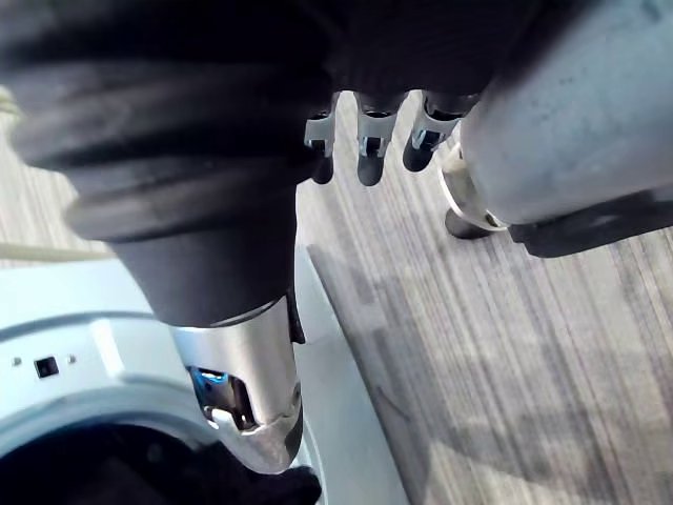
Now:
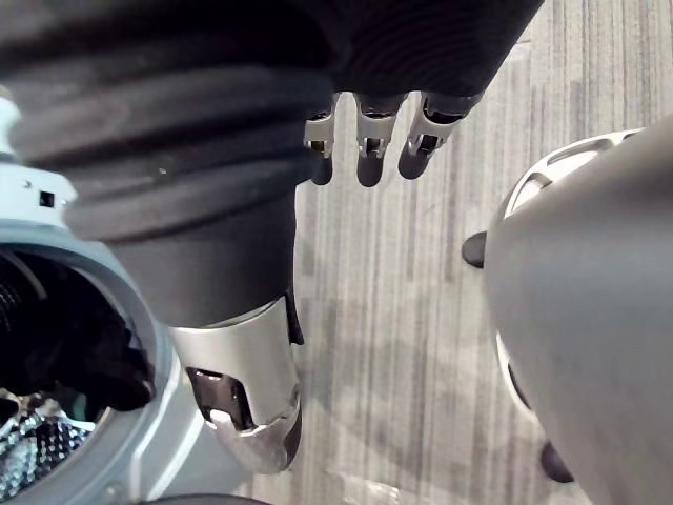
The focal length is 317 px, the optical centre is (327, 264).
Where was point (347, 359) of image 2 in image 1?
[457, 382]
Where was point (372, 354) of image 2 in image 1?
[486, 366]
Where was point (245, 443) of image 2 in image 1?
on the gripper
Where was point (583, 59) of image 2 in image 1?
out of view
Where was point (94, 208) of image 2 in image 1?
on the gripper
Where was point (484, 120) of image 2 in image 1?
hidden
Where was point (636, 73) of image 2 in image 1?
out of view
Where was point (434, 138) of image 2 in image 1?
on the gripper
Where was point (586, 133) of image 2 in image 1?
out of view
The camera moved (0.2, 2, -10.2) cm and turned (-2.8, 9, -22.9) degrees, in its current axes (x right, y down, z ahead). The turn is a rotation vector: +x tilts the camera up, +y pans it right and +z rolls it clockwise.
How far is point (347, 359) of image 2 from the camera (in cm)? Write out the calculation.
Same point in image 1: (457, 382)
Lens distortion: small
Without the rotation = (457, 382) rotated by (2.8, -9, 22.9) degrees = (352, 390)
Disparity in y = 390 - 359 = 31 px
Pixels from centre = 390 - 264 = 126 px
Depth = (focal length · move down - pixels from centre · move ahead) / disparity = (317 · 2 - 126 · (-10.2)) / 31 = (634 - (-1285.2)) / 31 = 1919.2 / 31 = 61.9 cm
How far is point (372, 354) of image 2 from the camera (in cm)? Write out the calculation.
Same point in image 1: (486, 366)
Lens distortion: small
Without the rotation = (486, 366) rotated by (2.8, -9, 22.9) degrees = (382, 385)
Disparity in y = 385 - 354 = 31 px
Pixels from centre = 385 - 264 = 121 px
Depth = (focal length · move down - pixels from centre · move ahead) / disparity = (317 · 2 - 121 · (-10.2)) / 31 = (634 - (-1234.2)) / 31 = 1868.2 / 31 = 60.3 cm
